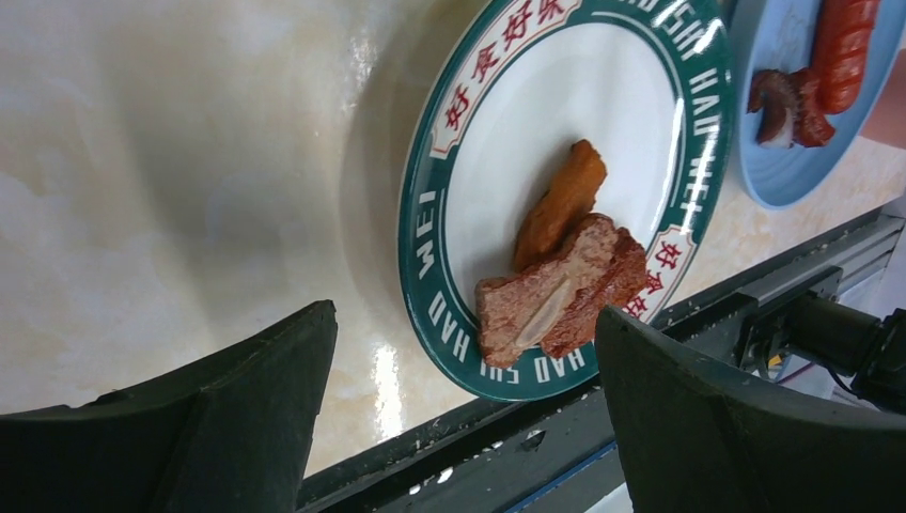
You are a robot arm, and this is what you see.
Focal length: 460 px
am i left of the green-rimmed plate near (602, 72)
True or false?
true
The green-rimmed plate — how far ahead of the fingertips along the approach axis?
It's 11.5 cm.
